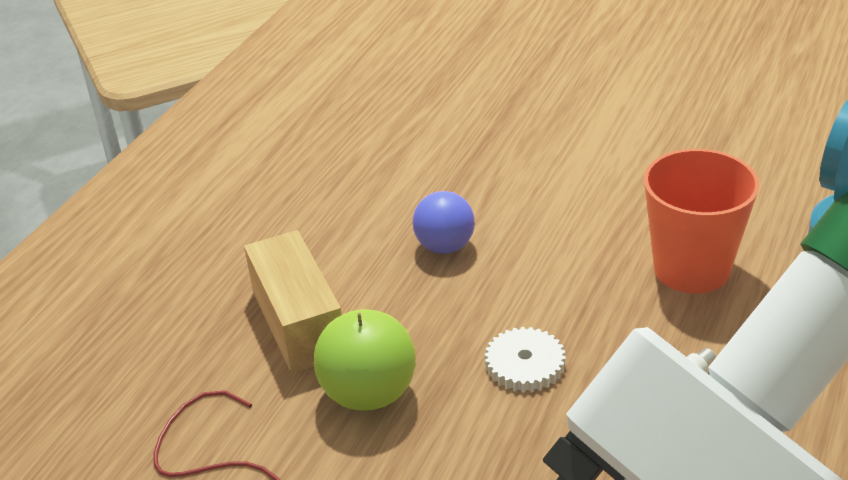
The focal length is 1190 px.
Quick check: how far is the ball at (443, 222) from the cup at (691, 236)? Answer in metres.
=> 0.190 m.
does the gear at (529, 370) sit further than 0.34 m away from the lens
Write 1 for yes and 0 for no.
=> 1
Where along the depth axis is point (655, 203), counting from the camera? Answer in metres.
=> 0.859 m.
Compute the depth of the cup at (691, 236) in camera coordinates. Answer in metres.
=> 0.857 m.
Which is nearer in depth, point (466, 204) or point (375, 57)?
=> Point (466, 204).
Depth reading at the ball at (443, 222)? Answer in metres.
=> 0.922 m.
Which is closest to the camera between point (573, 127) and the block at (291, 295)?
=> The block at (291, 295).
